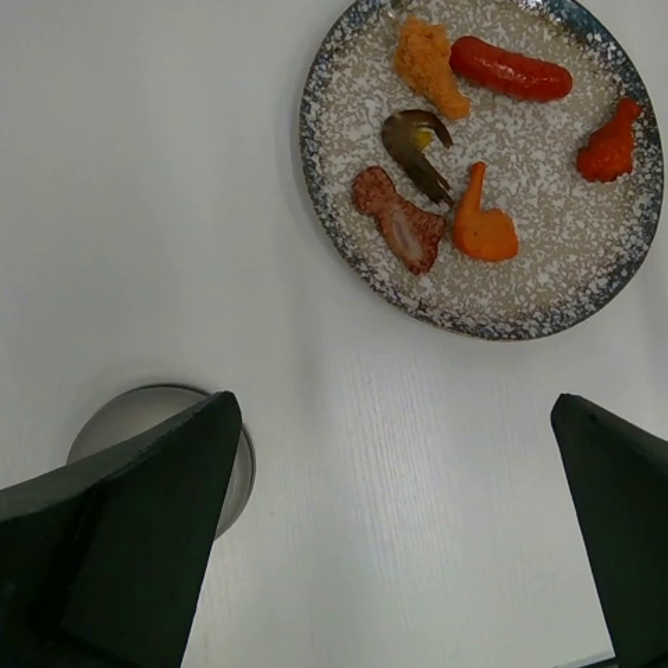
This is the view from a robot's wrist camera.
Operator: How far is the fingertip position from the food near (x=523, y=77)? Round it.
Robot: about 32 cm
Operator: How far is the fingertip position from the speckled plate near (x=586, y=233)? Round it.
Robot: about 31 cm
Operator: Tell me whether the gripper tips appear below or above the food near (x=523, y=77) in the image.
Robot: below
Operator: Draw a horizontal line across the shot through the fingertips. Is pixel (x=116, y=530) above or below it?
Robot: below
